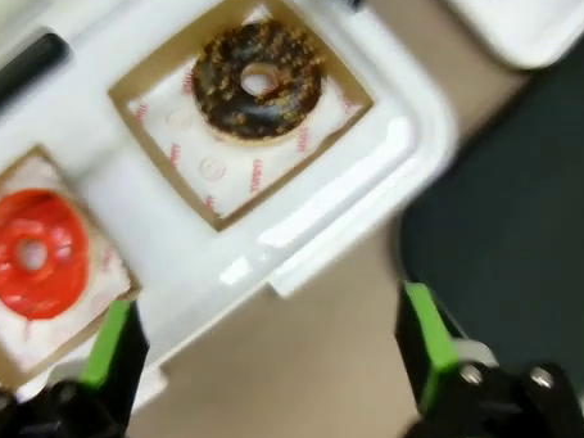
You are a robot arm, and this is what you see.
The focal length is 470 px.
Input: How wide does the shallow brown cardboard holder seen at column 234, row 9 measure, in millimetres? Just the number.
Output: 149
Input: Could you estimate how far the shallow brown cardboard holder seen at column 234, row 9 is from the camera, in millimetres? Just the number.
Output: 332
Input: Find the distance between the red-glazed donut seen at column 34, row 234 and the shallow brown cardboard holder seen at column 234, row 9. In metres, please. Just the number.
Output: 0.217
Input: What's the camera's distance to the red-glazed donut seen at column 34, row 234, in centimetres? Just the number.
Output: 30.2
